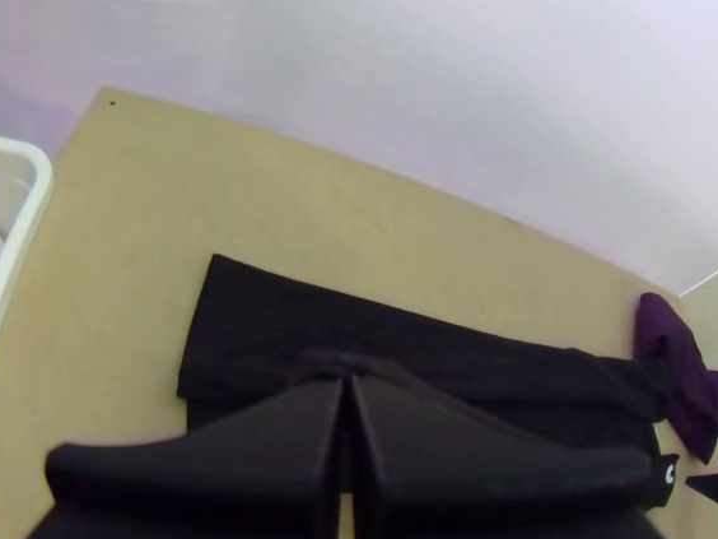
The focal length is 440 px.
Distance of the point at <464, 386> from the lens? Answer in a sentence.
Judging by eye, the point at <464, 386> is 16.8 inches from the camera.
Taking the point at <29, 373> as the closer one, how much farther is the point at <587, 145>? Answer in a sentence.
Subtracting the depth of the point at <29, 373> from that of the point at <587, 145> gives 15.9 inches.
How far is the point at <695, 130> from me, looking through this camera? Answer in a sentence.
The depth of the point at <695, 130> is 24.0 inches.
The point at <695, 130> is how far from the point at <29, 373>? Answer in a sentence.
The straight-line distance between the point at <29, 373> and the point at <695, 130> is 39.7 inches.
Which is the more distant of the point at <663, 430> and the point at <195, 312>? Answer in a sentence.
Of the point at <663, 430> and the point at <195, 312>, the one sitting further away is the point at <663, 430>.
